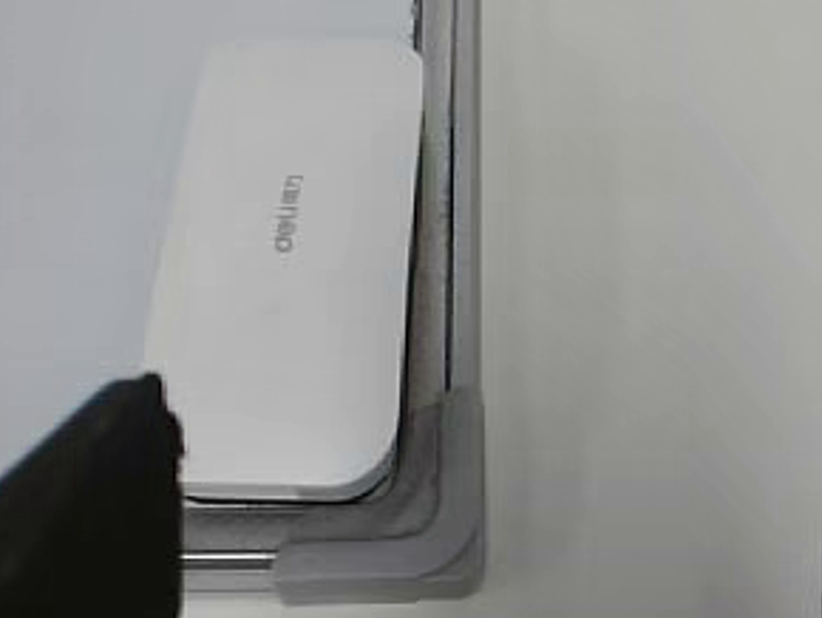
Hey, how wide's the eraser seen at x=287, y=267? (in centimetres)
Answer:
6.2 cm.
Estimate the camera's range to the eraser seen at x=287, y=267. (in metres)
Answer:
0.352 m.
